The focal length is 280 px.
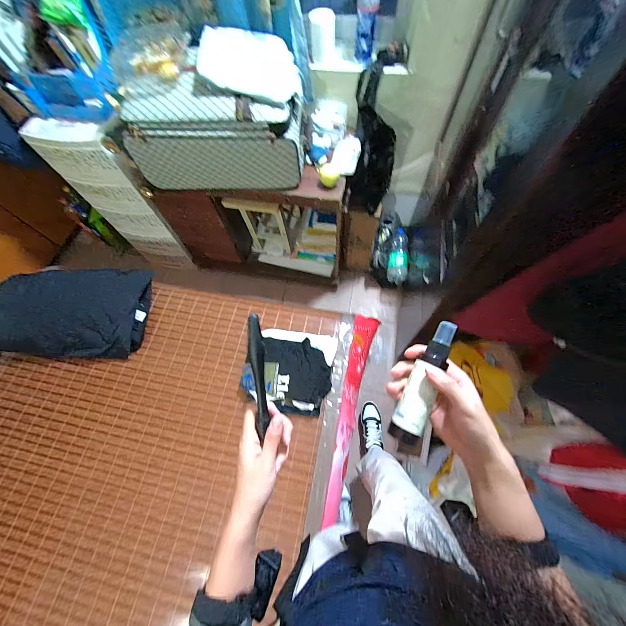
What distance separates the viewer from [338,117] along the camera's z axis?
1061 mm

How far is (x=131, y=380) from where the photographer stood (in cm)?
108.7

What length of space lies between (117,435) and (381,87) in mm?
1577

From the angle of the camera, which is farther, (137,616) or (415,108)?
(415,108)

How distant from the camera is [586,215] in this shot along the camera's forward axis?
0.49m

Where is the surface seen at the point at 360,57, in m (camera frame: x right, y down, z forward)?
(0.167, -0.889, 0.977)

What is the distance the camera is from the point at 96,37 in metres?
0.87

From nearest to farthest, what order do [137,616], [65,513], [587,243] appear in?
[587,243] < [137,616] < [65,513]

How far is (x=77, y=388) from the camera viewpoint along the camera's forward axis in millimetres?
1080

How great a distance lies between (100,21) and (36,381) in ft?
4.09

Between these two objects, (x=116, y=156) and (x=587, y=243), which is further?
(x=116, y=156)

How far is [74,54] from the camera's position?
0.89 m

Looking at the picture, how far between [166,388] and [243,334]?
1.136 feet

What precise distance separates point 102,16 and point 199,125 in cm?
43.7

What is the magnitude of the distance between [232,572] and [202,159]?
1.04m

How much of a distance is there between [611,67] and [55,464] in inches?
67.73

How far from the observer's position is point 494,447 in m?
0.31

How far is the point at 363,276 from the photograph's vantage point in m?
1.58

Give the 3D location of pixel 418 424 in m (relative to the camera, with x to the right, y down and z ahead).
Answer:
(0.124, 0.131, 0.330)

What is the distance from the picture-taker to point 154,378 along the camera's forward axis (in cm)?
108.4

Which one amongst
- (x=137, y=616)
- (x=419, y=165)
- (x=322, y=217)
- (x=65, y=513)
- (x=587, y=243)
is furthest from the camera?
(x=322, y=217)

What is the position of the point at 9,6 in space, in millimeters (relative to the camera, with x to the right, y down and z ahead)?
(-896, -905, 829)
